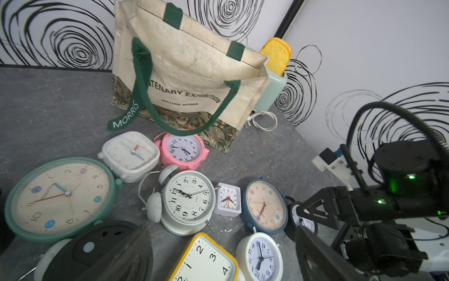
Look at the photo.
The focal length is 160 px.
After turning this image a quarter turn counterclockwise, is the yellow square clock near (204, 262) below or above the white alarm clock near (130, 153)?
a) above
b) below
Answer: a
If the white alarm clock near (130, 153) and the yellow square clock near (204, 262) got mixed up and traded places, where would the white alarm clock near (130, 153) sit relative to the yellow square clock near (204, 262) afterward, right or left?
a) left
b) right
Answer: b
Tearing strips off a print of this image starting at its bottom, which of the yellow square clock near (204, 262) or the white alarm clock near (130, 153) is torn away first?
a) the yellow square clock
b) the white alarm clock
Answer: a
